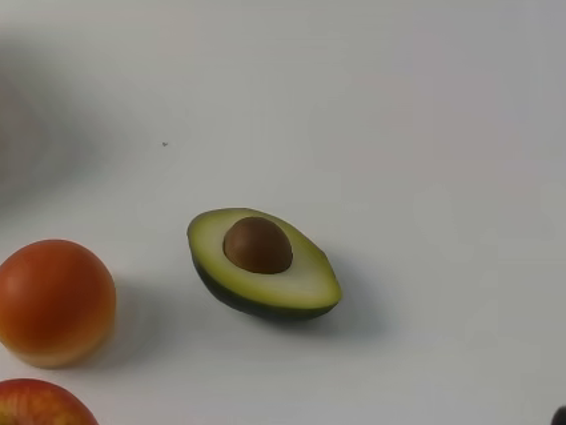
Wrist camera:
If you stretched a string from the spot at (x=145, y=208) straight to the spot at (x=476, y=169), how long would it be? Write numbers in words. twenty-two centimetres
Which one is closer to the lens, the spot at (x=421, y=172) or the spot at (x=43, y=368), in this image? the spot at (x=43, y=368)
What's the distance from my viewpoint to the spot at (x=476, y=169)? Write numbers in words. fifty-four centimetres
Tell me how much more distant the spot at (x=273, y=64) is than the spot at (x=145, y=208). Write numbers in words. nine centimetres
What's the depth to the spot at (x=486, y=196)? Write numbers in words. fifty-two centimetres
